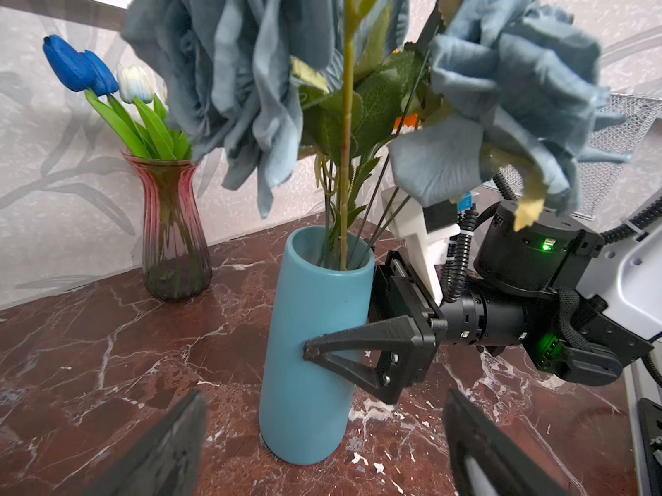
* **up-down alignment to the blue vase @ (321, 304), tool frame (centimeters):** down by 3.7
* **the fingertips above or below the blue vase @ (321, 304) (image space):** below
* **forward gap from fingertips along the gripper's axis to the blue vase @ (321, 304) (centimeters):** 10.1
